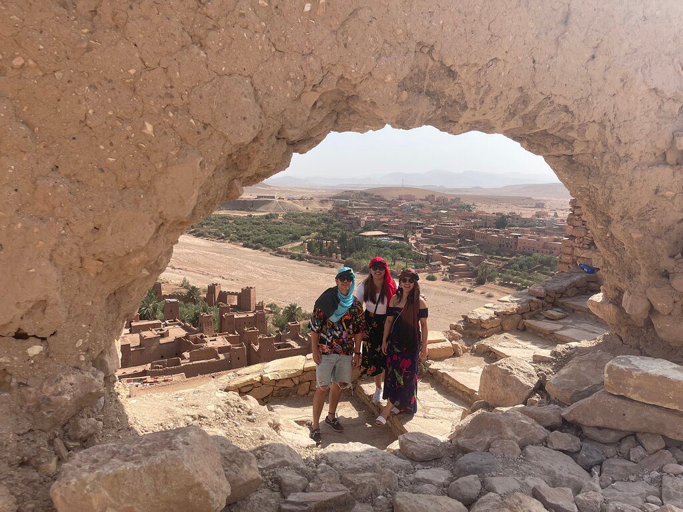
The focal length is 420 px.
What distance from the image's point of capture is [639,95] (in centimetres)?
345

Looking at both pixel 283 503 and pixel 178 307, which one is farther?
pixel 178 307

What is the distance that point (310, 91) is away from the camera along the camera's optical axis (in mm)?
2510

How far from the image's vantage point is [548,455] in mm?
2732

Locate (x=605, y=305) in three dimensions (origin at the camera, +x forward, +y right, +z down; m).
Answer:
(4.10, 2.57, 0.48)

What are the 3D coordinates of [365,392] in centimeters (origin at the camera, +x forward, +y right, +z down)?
(489, 28, 159)

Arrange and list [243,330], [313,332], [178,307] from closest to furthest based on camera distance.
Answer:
1. [313,332]
2. [243,330]
3. [178,307]

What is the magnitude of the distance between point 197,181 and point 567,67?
285 cm

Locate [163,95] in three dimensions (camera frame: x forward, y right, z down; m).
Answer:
(2.09, -0.89, -0.80)

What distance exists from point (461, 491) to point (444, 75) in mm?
2589

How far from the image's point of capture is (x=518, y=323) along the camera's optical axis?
7.86 m

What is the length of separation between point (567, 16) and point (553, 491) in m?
3.21

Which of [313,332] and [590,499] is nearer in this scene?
[590,499]

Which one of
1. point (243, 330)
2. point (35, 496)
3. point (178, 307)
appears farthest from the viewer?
point (178, 307)

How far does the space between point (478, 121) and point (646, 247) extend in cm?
189

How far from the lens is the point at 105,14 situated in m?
1.97

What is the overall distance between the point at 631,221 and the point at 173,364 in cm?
653

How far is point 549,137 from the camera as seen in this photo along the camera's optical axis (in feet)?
12.0

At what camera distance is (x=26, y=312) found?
1.95 m

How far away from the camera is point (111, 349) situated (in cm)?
241

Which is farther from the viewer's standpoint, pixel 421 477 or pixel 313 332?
pixel 313 332

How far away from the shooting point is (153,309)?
11.9 meters

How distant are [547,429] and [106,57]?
3.59m
